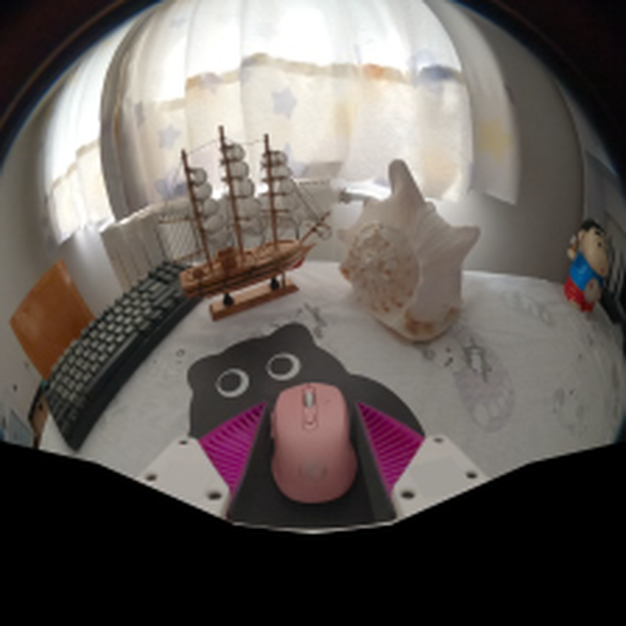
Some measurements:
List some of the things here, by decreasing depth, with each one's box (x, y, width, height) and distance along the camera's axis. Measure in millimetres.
white radiator: [101, 182, 240, 109], 620 mm
wooden model sailing ship: [179, 126, 151, 193], 272 mm
large white conch shell: [338, 159, 143, 182], 267 mm
black cat-shaped mouse pad: [187, 324, 238, 204], 246 mm

